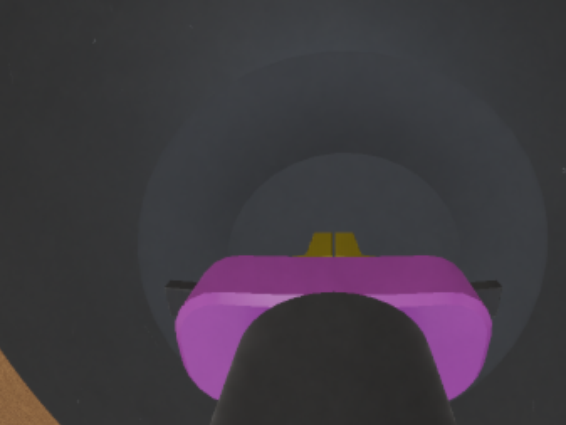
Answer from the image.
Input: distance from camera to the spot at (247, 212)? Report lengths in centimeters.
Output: Depth: 18.1 centimeters.
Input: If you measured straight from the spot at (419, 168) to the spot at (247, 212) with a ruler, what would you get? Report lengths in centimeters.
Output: It's about 8.4 centimeters.
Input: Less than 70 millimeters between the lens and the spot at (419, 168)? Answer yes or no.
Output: no
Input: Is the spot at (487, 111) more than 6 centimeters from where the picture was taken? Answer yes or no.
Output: yes
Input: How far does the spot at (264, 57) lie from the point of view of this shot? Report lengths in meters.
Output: Its depth is about 0.164 meters.
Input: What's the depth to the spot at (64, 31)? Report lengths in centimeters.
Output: Around 17.3 centimeters.
